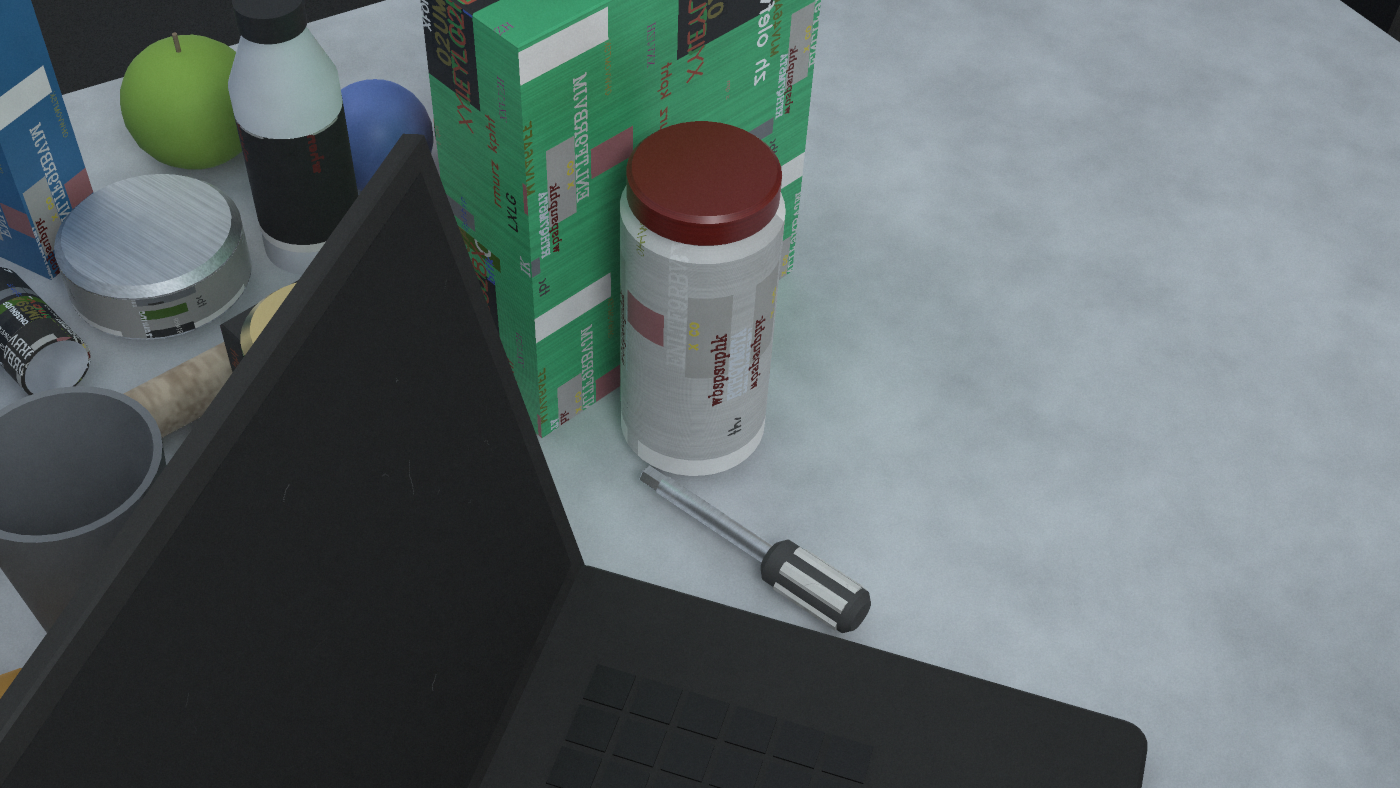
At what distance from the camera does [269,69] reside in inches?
27.60

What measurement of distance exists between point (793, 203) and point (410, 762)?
0.336m

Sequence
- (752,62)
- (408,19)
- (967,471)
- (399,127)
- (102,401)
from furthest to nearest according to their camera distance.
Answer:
(408,19) → (399,127) → (967,471) → (752,62) → (102,401)

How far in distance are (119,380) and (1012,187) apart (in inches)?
17.88

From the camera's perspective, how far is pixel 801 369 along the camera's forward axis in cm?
75.3

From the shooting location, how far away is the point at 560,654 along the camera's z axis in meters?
0.631

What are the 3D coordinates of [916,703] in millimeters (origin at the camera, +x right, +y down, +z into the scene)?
(84, 119, 621)

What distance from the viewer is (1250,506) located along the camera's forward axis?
707 millimetres

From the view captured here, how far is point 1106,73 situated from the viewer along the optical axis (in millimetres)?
913

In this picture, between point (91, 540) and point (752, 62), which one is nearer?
point (91, 540)

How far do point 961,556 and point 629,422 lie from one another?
15.3 cm

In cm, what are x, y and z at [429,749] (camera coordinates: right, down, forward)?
(-9.3, 12.2, 55.3)

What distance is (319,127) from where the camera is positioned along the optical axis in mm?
724

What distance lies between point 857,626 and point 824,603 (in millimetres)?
19

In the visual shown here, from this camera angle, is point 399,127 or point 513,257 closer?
point 513,257

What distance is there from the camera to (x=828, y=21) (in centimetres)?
93.7

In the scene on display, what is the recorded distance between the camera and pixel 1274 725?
2.080ft

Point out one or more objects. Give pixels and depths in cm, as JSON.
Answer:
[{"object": "bottle", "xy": [290, 130], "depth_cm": 71.8}, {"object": "screwdriver", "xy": [778, 561], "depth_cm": 65.5}]
